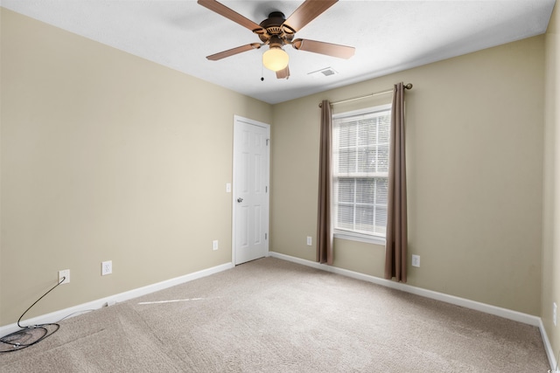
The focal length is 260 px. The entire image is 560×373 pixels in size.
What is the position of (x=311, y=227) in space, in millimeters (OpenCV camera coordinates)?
(463, 613, 3934)

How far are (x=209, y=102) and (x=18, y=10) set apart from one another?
1847 mm

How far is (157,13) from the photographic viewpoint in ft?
6.92

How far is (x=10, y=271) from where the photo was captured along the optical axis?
82.1 inches

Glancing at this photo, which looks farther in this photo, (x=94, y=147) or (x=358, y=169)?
(x=358, y=169)

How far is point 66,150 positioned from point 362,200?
3214mm

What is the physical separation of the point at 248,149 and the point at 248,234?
132cm

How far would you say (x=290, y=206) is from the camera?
165 inches

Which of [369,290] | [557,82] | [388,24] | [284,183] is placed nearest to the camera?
[557,82]

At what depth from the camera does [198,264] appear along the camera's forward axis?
343cm

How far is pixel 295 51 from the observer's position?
2.69 meters

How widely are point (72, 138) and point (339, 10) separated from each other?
100 inches

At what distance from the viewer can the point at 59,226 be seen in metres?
2.32

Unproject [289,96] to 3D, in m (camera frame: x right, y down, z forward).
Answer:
(0.14, -1.39, 4.07)

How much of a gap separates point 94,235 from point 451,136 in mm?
3691

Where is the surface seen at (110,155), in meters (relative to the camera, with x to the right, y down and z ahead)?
(-1.69, -0.31, 2.63)

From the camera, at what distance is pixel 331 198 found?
360 cm

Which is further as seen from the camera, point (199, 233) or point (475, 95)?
point (199, 233)

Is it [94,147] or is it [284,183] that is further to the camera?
[284,183]

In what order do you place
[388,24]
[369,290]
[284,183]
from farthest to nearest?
1. [284,183]
2. [369,290]
3. [388,24]

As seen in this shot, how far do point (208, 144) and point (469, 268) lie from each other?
3.28m

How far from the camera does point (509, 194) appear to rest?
94.9 inches

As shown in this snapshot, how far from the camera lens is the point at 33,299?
2.19 meters
